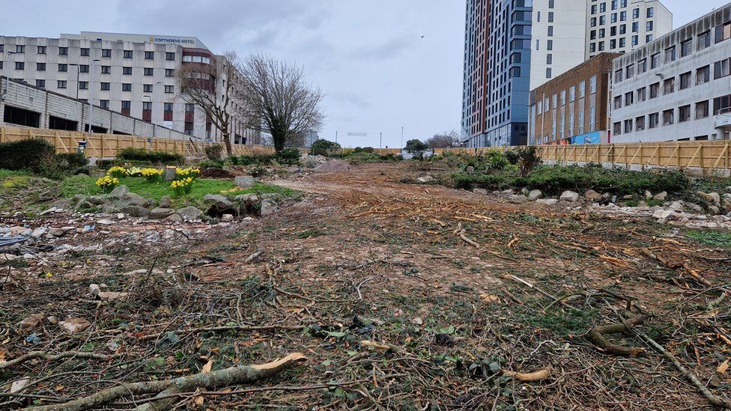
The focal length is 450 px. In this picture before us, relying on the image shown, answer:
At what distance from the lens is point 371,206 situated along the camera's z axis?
973cm

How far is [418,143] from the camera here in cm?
5188

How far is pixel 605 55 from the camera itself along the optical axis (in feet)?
161

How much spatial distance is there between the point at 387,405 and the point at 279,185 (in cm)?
1195

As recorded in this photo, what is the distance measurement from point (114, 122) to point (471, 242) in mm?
45123

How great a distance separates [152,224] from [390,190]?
24.1 ft

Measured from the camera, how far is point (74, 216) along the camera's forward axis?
9047 millimetres

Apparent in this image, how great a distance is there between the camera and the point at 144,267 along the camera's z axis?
5.12 m

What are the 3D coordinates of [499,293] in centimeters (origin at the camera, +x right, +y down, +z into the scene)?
(124, 82, 415)

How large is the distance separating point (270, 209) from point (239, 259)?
4.23m

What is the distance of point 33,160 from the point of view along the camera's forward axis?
16469 mm

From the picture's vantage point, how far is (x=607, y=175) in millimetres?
14961

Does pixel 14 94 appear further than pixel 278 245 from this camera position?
Yes

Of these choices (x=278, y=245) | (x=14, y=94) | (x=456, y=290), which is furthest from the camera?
(x=14, y=94)

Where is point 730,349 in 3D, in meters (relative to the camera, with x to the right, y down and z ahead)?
(2.54, 1.00, 3.11)

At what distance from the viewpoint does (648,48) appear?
138 ft

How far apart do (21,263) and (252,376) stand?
422cm

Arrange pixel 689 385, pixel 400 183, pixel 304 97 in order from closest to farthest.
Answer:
1. pixel 689 385
2. pixel 400 183
3. pixel 304 97

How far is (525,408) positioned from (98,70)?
7471 cm

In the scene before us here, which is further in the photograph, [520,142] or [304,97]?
[520,142]

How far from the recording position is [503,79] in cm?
7194

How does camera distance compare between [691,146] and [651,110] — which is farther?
[651,110]

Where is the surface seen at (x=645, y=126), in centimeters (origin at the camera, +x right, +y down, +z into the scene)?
(2649, -750, 4234)
